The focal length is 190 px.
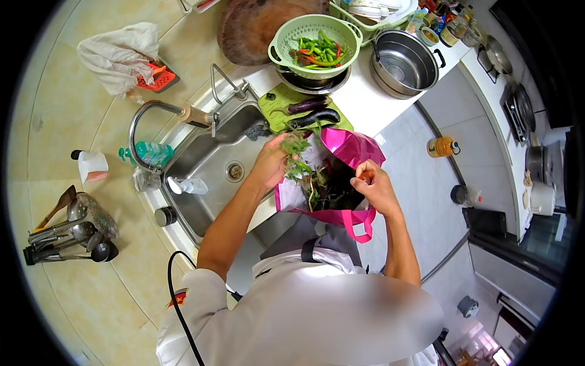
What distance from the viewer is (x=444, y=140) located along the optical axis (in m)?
1.082

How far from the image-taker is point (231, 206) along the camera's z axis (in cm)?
40.5

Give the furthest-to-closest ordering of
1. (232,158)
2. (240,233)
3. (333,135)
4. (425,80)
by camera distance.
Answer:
(232,158), (425,80), (333,135), (240,233)

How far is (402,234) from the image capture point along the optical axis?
33.7cm

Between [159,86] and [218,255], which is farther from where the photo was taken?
[159,86]

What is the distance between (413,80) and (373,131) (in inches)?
13.72

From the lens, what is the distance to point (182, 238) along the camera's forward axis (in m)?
0.713

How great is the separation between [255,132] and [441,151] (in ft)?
4.560

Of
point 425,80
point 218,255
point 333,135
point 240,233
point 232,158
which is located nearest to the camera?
point 218,255

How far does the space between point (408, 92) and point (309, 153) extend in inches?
18.74

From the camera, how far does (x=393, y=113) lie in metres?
0.617

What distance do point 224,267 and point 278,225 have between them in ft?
3.806

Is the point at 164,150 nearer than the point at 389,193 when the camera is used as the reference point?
No

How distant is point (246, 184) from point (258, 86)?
45.4 cm

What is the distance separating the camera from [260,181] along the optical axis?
1.339 ft

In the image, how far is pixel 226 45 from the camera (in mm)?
407

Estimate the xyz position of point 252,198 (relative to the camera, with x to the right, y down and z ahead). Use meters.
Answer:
(-0.092, 0.057, 0.416)

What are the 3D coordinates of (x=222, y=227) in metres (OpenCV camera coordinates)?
(-0.156, 0.120, 0.383)

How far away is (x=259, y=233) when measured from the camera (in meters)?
1.464

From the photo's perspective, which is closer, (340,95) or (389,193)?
(389,193)

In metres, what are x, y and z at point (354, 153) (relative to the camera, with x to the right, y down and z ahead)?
(0.147, -0.047, 0.431)

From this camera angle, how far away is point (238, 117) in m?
0.813

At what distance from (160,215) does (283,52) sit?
79.5cm
